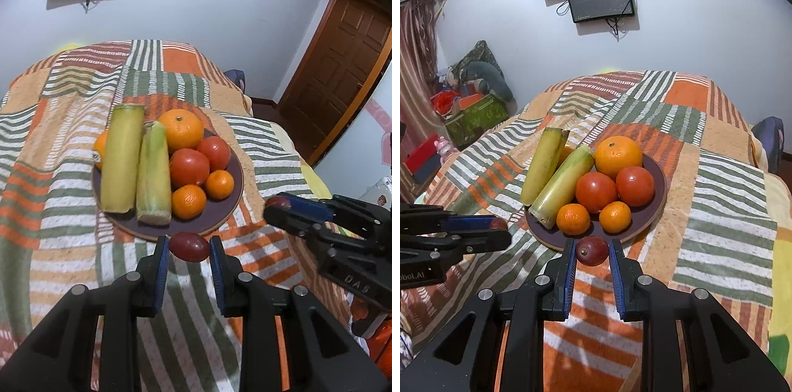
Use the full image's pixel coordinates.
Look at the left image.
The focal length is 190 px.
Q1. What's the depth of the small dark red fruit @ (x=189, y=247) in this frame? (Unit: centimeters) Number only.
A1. 11

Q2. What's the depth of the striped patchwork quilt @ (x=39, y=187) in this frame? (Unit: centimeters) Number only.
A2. 18

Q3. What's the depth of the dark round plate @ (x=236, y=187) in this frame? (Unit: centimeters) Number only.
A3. 23

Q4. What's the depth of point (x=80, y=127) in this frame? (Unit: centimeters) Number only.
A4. 22

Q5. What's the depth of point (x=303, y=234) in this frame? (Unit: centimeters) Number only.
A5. 12

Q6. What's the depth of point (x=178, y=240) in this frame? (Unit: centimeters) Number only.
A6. 11

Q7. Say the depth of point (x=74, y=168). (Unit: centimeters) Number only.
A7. 19

